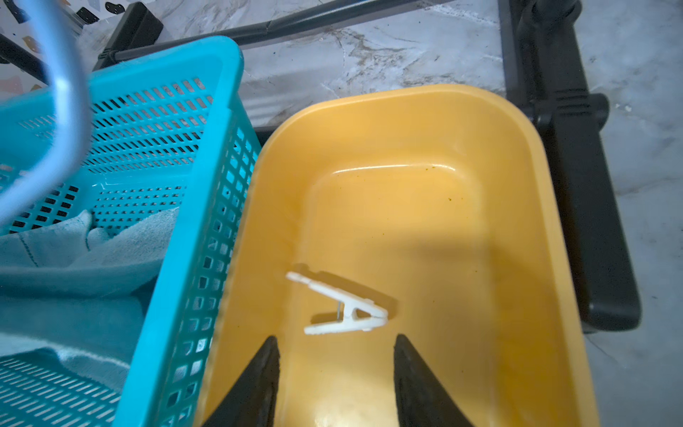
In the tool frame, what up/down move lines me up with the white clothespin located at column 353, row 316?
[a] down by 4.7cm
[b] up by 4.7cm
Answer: a
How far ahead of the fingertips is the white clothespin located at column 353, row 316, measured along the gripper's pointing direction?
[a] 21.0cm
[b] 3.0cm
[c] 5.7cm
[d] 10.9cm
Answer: c
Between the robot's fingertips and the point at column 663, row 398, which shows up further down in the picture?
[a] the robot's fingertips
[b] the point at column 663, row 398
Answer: b
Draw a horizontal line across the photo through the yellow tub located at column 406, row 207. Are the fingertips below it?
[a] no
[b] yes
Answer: b
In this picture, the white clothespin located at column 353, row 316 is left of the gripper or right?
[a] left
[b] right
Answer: b
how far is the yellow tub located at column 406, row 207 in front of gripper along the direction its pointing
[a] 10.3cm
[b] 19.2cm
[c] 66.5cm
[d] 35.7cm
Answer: a
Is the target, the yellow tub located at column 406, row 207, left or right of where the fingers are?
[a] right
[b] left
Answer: a
